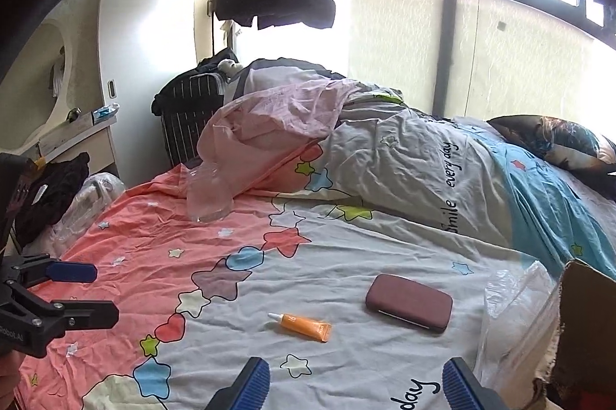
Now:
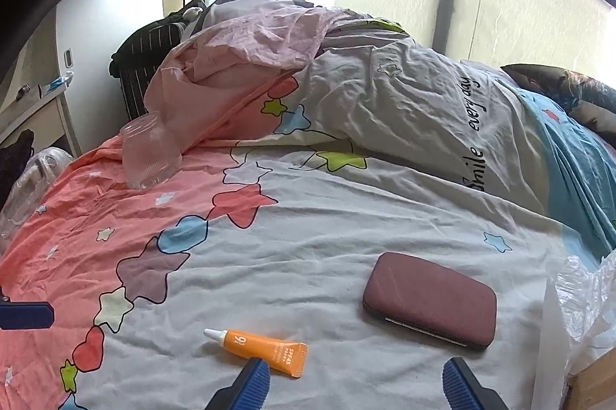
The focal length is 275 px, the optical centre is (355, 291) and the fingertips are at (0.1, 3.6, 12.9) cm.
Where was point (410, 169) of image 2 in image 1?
[402, 219]
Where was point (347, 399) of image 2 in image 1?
[354, 353]
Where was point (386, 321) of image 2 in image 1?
[379, 313]
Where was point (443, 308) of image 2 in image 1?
[416, 306]
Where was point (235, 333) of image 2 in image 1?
[289, 315]
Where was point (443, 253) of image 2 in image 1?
[419, 275]
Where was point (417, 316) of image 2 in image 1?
[399, 310]
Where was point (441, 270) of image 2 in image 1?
[416, 284]
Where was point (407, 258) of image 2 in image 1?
[394, 278]
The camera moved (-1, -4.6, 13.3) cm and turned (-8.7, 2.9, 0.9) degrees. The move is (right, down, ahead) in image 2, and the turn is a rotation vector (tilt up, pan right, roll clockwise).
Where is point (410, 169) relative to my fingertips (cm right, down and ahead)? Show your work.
Same point in image 1: (402, 219)
Lens distortion: too large to triangulate
Estimated depth ≈ 30.1 cm
Right of the camera ≈ 6.5 cm
Down from the camera ≈ -14.6 cm
Offset = (right, down, depth) − fingertips = (6.5, -14.6, 30.1) − (0.1, 3.6, 12.9) = (6.4, -18.2, 17.2) cm
Between the fingers? no
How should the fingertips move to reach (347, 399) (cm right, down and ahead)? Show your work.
Same point in image 1: (354, 353)
Lens distortion: small
Corrected for the turn = (354, 353) rotated by (8.7, -2.9, -0.9) degrees = (341, 310)
Disparity in y = 310 − 399 = -89 px
Pixels from centre = 310 − 291 = 19 px
Depth = (focal length × move down − pixels from centre × move ahead) / disparity = (275 × (-4.6) − 19 × 13.3) / (-89) = (-1265 − 252.7) / (-89) = -1517.7 / (-89) = 17.1 cm
Right of the camera ≈ -0.5 cm
Down from the camera ≈ 7.1 cm
Offset = (right, down, depth) − fingertips = (-0.5, 7.1, 17.1) − (0.1, 3.6, 12.9) = (-0.6, 3.5, 4.2) cm
Between the fingers? no
